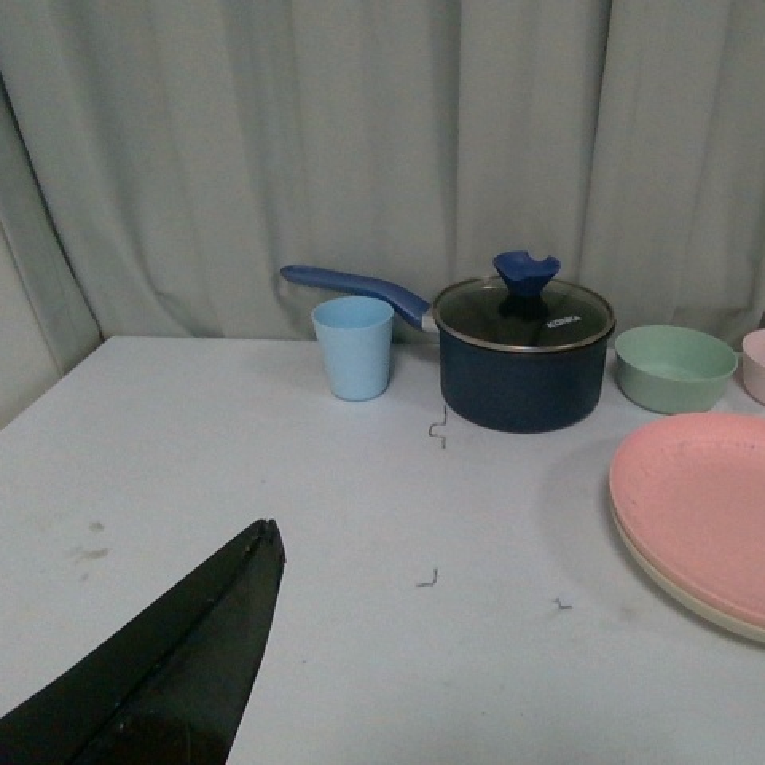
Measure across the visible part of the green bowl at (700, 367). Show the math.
True size: about 11.3 cm
Opposite edges: (617, 369), (733, 369)
Size in pixels = 733 - 617 = 116 px
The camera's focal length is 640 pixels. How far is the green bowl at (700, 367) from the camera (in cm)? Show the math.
Distance from the camera = focal length * true size / size in pixels = 640 * 11.3 / 116 = 62.3 cm
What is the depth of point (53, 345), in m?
0.650
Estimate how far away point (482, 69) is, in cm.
54.0
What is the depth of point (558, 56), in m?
0.538
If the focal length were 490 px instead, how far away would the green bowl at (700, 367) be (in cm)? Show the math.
Distance from the camera = focal length * true size / size in pixels = 490 * 11.3 / 116 = 47.7 cm
